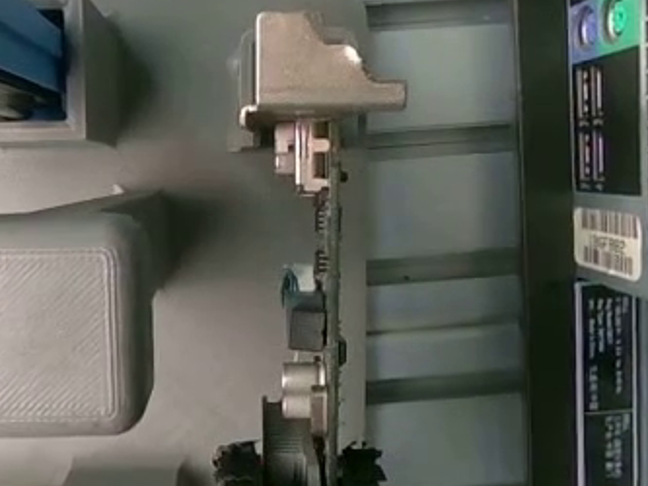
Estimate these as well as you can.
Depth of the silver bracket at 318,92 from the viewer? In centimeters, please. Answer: 12.1 cm.
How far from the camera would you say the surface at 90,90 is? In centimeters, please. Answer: 19.7 cm.
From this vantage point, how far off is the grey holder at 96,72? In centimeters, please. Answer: 20.1 cm.
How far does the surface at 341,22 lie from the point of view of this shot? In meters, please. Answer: 0.234 m.
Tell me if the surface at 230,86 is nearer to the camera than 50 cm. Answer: Yes.
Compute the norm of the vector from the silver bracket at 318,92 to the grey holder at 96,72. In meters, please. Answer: 0.103 m.
